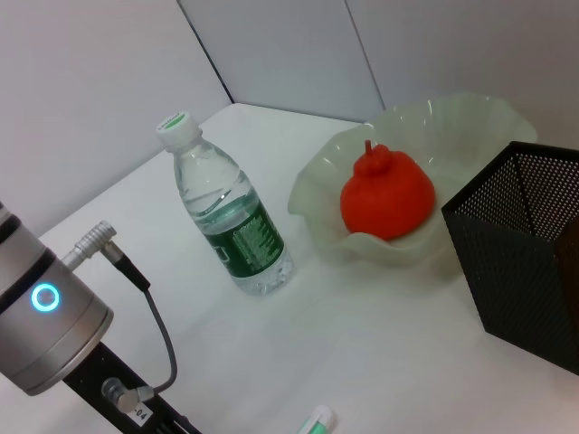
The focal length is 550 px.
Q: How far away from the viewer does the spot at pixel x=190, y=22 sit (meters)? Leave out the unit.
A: 0.891
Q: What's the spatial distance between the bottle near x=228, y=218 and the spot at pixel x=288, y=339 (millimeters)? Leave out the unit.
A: 111
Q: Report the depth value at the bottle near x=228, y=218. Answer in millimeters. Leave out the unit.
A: 455
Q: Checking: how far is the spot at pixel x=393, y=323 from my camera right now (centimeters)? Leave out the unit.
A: 41.3
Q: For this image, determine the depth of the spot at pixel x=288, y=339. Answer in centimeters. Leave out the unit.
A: 44.6
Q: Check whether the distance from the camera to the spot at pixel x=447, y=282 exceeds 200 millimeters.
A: yes
